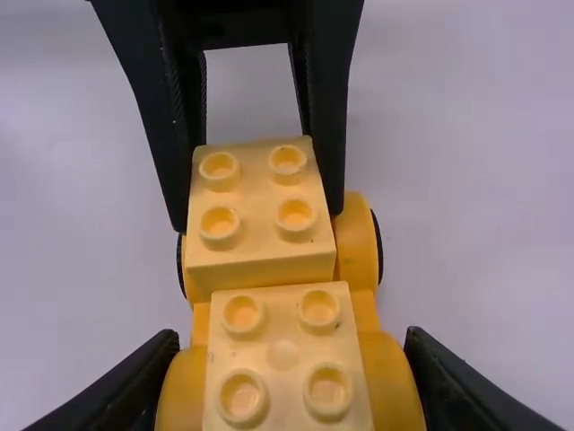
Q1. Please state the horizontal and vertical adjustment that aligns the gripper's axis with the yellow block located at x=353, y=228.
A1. right by 18 mm and up by 27 mm

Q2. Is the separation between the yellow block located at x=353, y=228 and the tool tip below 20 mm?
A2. no

